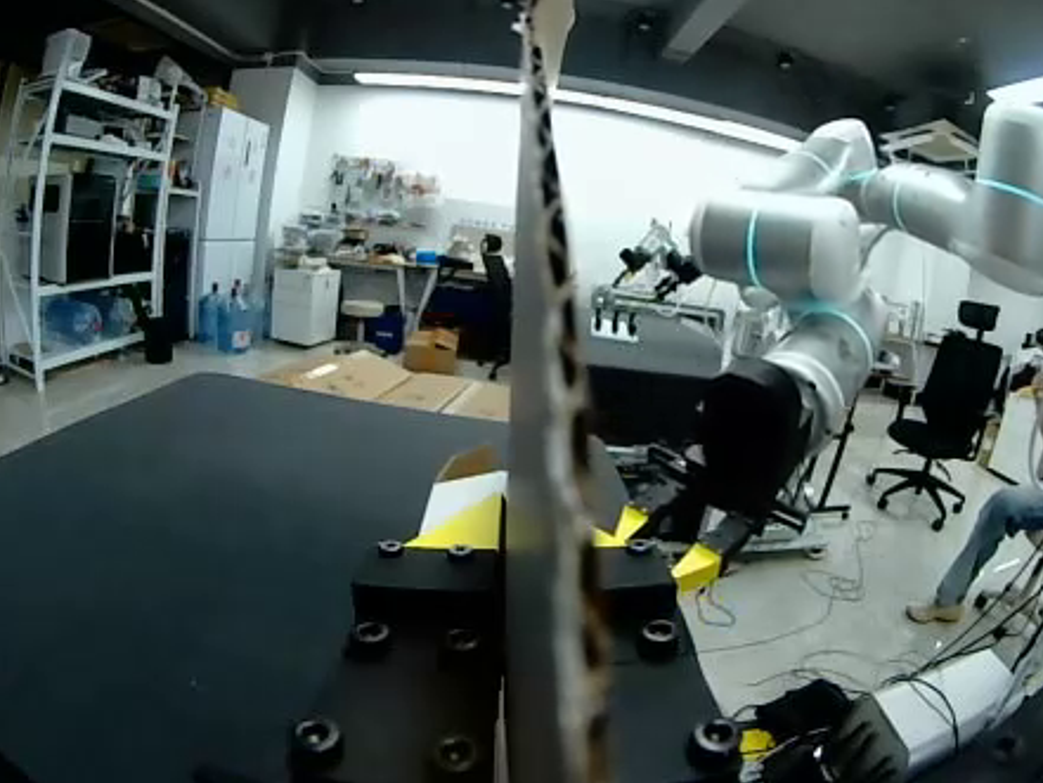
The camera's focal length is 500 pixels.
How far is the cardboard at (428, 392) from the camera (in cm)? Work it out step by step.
Actual span ≈ 23.0 cm
Opposite edges: (386, 392), (460, 392)
Span in pixels = 460 − 386 = 74 px
Distance = focal length × actual span ÷ span in pixels = 500 × 23.0 ÷ 74 = 155.4 cm
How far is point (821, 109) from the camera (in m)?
4.202
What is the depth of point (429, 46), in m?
4.315
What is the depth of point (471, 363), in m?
4.136
